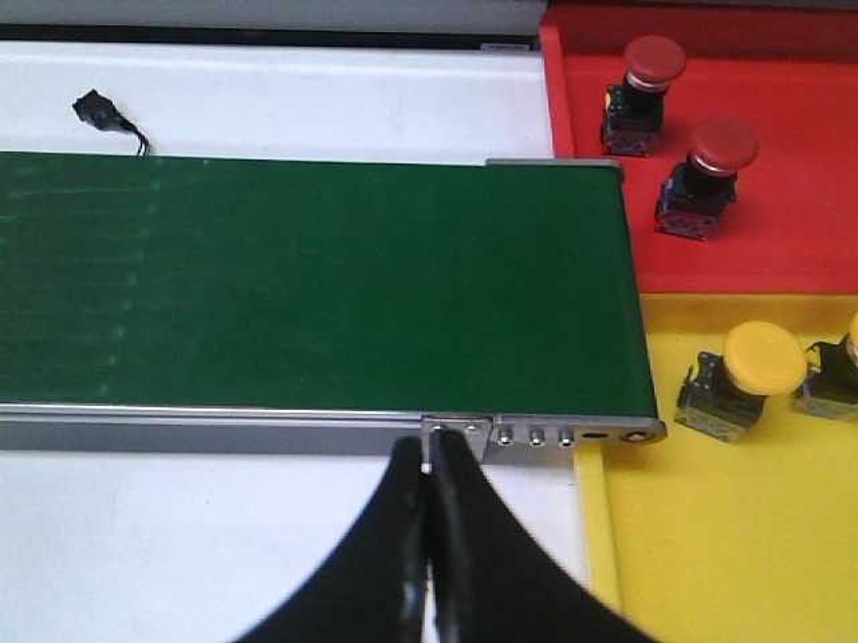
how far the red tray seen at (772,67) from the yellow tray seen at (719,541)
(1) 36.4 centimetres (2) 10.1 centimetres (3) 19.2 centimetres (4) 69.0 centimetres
(1)

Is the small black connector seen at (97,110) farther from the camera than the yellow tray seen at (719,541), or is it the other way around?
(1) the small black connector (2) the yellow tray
(1)

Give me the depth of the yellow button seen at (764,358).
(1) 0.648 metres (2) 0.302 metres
(2)

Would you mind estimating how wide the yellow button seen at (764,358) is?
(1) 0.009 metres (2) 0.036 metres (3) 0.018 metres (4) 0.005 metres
(2)

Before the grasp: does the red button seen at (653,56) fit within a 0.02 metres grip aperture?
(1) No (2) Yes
(1)

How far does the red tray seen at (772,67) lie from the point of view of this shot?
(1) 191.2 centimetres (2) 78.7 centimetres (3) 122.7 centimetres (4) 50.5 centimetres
(4)

